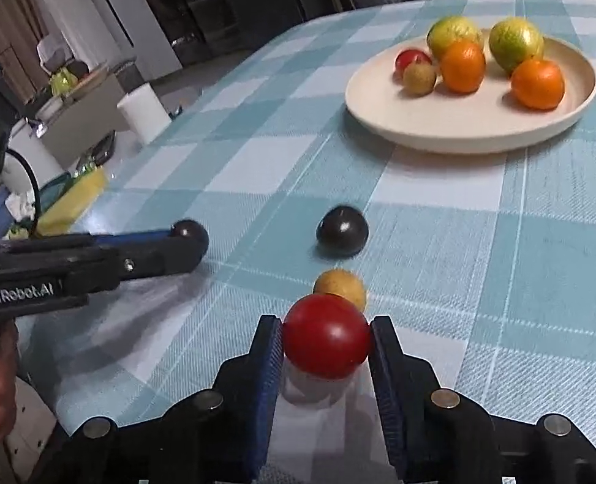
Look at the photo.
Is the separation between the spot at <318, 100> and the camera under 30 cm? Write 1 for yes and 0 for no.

0

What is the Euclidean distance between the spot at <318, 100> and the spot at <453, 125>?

approx. 16.0 cm

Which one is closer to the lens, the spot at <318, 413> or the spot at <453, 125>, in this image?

the spot at <318, 413>

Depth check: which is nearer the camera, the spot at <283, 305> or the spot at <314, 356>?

the spot at <314, 356>

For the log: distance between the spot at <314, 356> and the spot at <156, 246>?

approx. 9.6 cm

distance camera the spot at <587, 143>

approx. 18.7 cm

